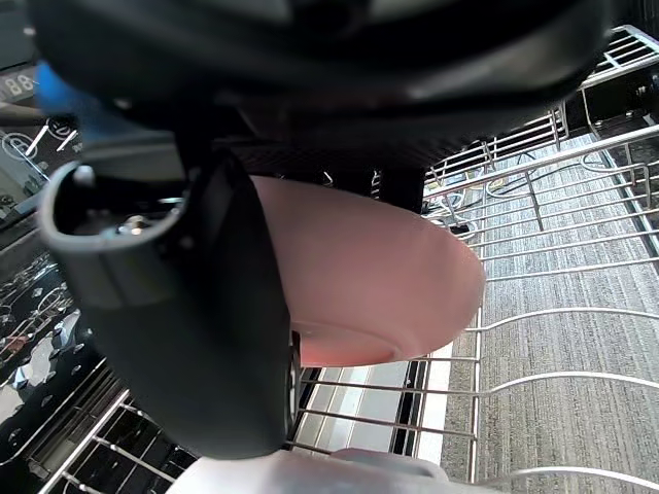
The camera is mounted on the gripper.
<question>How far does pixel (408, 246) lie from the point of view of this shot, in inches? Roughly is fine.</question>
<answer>3</answer>
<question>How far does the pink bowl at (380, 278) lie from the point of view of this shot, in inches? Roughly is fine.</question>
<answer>3</answer>
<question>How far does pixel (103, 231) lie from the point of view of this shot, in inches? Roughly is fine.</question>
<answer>2</answer>
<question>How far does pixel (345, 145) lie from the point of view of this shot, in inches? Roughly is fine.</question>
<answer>2</answer>
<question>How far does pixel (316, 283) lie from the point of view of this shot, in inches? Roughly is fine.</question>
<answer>3</answer>
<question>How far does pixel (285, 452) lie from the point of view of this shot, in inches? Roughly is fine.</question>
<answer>4</answer>
